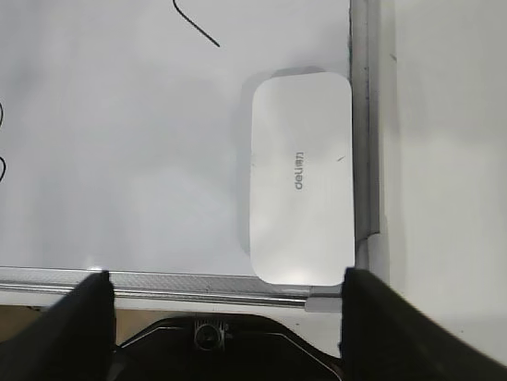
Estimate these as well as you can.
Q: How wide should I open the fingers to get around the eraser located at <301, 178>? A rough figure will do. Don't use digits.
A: Six centimetres.
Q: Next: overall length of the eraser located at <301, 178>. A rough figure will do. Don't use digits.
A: Thirteen centimetres.
